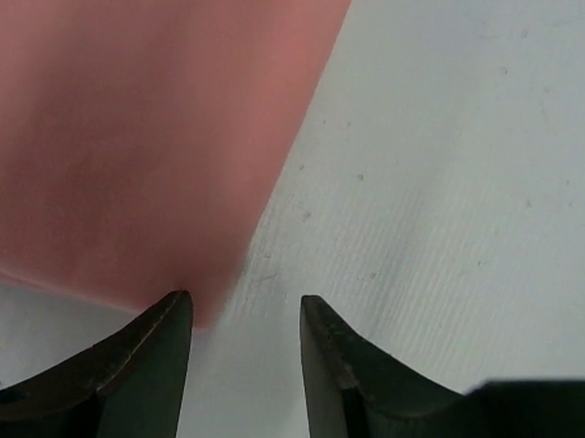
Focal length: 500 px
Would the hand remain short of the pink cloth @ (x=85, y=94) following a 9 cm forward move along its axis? No
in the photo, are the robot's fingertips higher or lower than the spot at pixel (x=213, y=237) Lower
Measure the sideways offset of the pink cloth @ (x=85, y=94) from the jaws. 46 mm to the left
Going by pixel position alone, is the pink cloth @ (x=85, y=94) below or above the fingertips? Above
